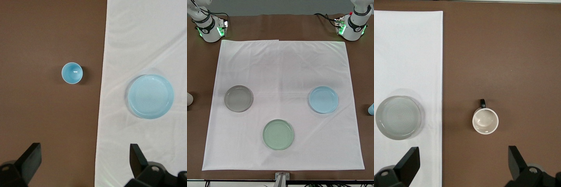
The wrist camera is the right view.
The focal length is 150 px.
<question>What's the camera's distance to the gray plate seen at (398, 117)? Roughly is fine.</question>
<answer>About 64 centimetres.</answer>
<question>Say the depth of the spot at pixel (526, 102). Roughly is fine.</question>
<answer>About 61 centimetres.</answer>
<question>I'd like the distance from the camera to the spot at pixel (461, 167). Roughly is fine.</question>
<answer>About 64 centimetres.</answer>
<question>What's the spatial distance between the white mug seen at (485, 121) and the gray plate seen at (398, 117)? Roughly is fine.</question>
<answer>About 36 centimetres.</answer>
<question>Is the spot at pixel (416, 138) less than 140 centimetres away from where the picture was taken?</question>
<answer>Yes.</answer>
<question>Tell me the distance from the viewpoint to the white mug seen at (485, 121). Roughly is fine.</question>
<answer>About 62 centimetres.</answer>
